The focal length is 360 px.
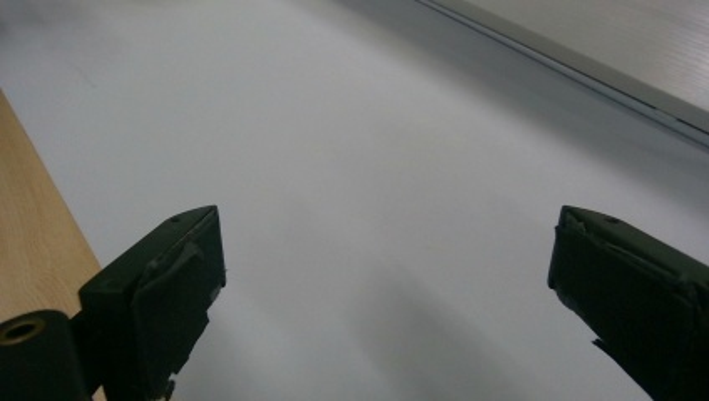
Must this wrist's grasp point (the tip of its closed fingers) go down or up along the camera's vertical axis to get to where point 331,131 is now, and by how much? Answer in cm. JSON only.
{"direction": "up", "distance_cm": 4.4}

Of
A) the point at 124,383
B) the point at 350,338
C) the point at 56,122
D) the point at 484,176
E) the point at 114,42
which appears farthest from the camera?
the point at 114,42

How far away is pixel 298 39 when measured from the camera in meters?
0.243

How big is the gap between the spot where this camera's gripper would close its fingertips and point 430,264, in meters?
0.054

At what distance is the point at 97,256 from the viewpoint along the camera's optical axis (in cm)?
16.3

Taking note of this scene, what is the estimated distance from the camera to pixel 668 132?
0.611 ft

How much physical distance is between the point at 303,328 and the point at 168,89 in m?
0.170

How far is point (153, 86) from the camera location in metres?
0.224

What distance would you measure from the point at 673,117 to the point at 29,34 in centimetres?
40.6

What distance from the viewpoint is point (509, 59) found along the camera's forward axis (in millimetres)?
223

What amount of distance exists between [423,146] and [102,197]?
16.5 cm

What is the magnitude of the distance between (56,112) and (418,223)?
221 mm

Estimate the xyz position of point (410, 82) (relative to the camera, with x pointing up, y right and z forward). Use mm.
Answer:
(70, 34, 217)

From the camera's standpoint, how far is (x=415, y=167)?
184 millimetres

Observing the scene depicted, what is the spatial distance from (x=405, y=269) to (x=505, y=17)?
0.555 feet

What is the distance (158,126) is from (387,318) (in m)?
0.165

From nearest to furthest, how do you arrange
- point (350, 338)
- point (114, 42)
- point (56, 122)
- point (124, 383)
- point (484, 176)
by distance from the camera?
point (124, 383)
point (350, 338)
point (484, 176)
point (56, 122)
point (114, 42)

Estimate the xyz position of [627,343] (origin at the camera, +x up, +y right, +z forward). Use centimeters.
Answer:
(-2.8, 5.3, 7.0)

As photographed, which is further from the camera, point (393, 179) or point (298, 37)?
point (298, 37)

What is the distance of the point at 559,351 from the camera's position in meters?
0.135

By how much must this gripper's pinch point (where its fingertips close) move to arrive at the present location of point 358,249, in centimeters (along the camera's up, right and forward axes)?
(-1.5, -0.7, 4.9)

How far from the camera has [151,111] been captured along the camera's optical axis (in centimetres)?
21.2

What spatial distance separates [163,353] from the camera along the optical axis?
0.065m

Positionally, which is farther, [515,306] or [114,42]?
[114,42]

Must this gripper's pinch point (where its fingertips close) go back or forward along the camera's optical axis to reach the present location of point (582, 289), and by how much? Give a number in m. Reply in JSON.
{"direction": "back", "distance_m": 0.032}

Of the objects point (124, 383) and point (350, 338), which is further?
point (350, 338)

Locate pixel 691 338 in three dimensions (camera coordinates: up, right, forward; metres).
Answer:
(-0.022, 0.054, 0.058)
